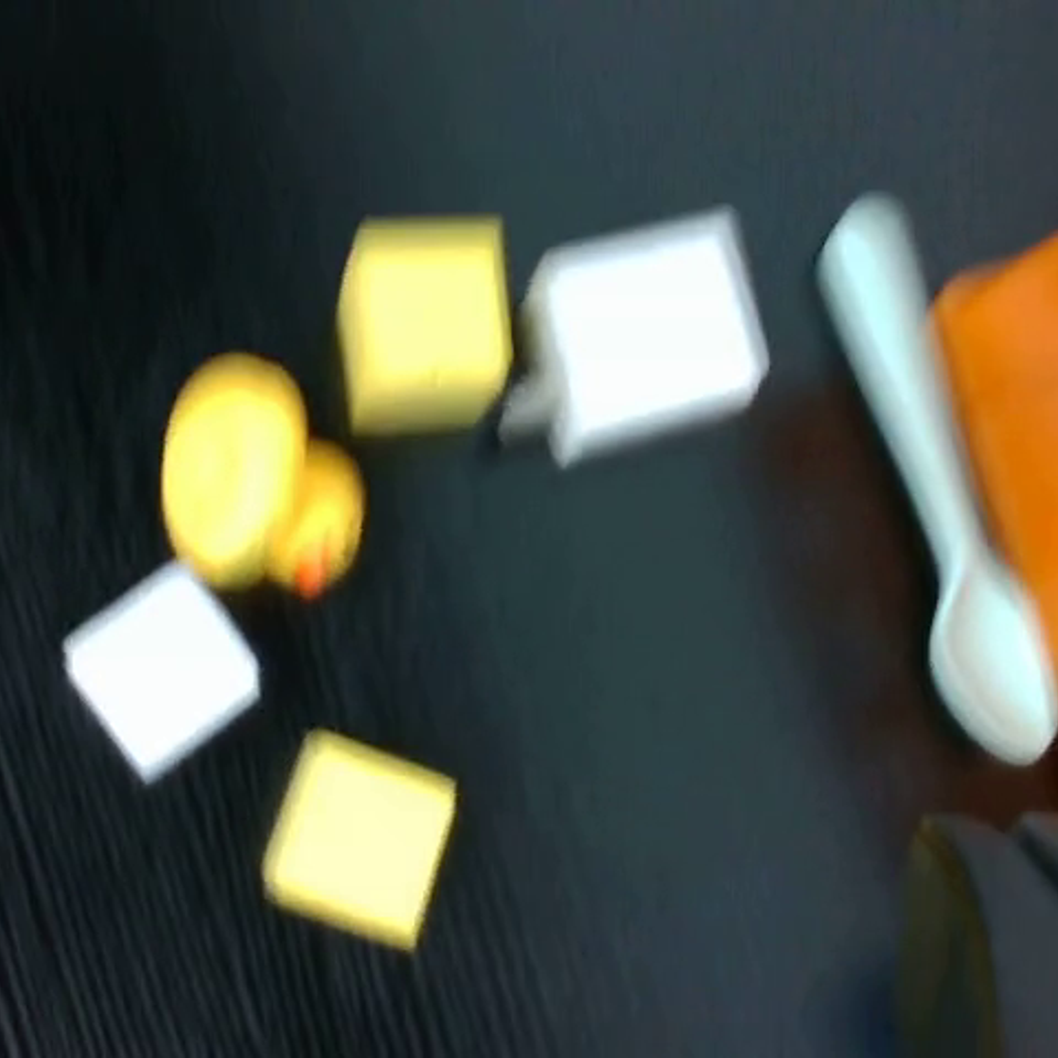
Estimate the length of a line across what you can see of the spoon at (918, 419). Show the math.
Physical span ≈ 18.0 cm
Endpoints: (856, 201), (1017, 762)
Span in pixels = √((1017 − 856)² + (762 − 201)²) = 584 px
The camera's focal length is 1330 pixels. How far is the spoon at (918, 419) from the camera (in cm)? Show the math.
Distance from the camera = focal length × physical span ÷ span in pixels = 1330 × 18.0 ÷ 584 = 41.0 cm
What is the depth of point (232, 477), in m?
0.332
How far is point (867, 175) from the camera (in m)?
0.415
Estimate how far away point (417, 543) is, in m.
0.374
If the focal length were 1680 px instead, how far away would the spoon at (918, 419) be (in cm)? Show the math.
Distance from the camera = focal length × physical span ÷ span in pixels = 1680 × 18.0 ÷ 584 = 51.8 cm
